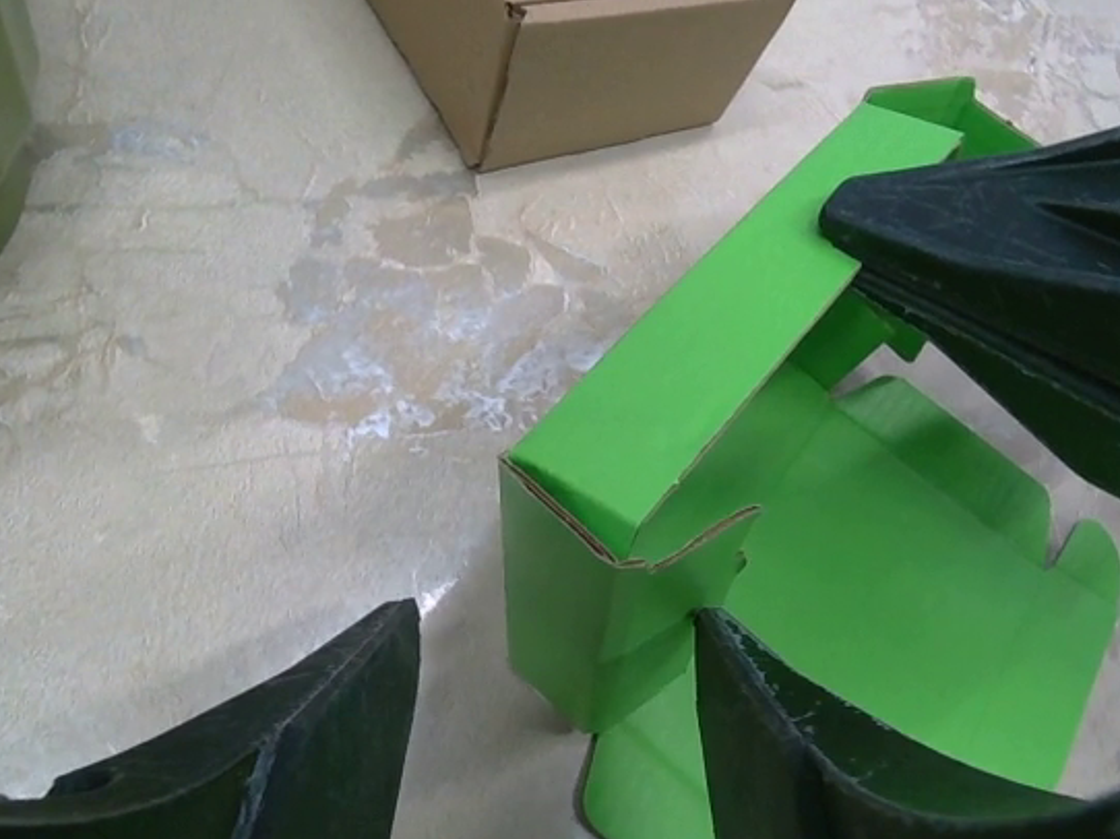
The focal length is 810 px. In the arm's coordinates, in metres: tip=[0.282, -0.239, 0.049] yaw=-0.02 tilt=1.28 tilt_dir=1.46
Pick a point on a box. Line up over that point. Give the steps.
Box: at (534, 73)
Where the gripper would land: (555, 625)
Error right in the picture ≈ -0.010 m
Error up in the picture ≈ 0.138 m
Picture right, in the arm's axes = (cos(yaw), sin(yaw)) = (cos(-0.02), sin(-0.02)) = (1.000, -0.020)
Picture up, in the arm's axes = (-sin(yaw), cos(yaw)) = (0.020, 1.000)
Move = error right × picture right + error up × picture up = -0.010 × (1.000, -0.020) + 0.138 × (0.020, 1.000) = (-0.007, 0.138) m
Goal = tip + move = (0.282, -0.239) + (-0.007, 0.138) = (0.275, -0.101) m
Length of the move = √((-0.007)² + 0.138²) = 0.138 m
Lined up before moving (within 0.02 m)? 0.138 ≥ 0.02, so no
